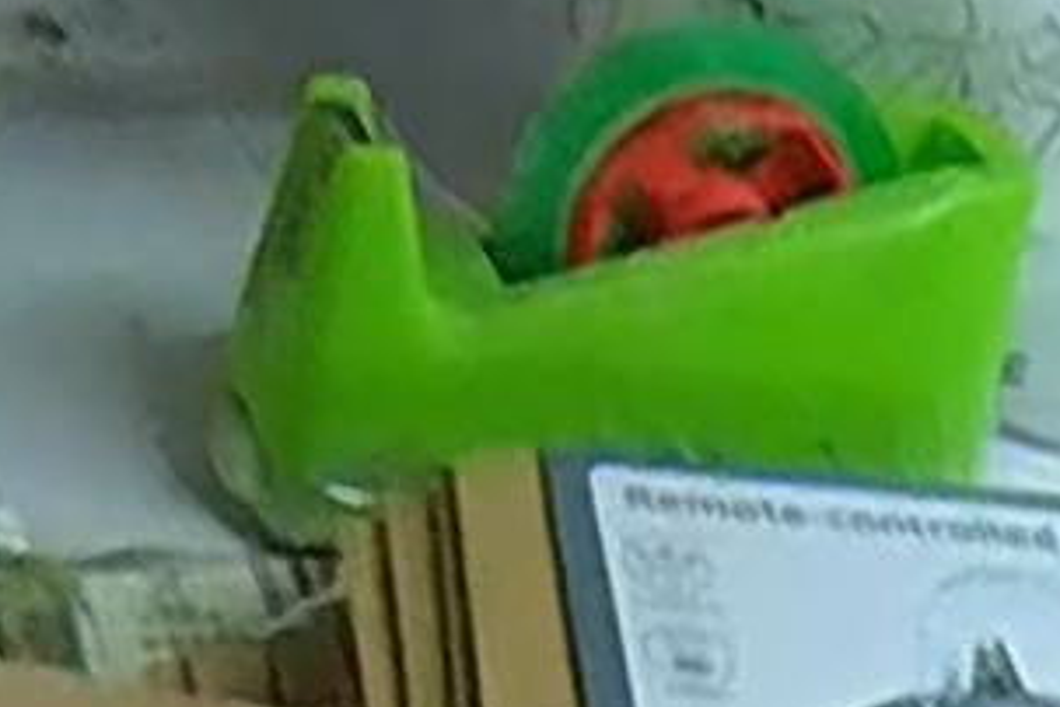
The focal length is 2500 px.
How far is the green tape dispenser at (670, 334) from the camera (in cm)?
64.2
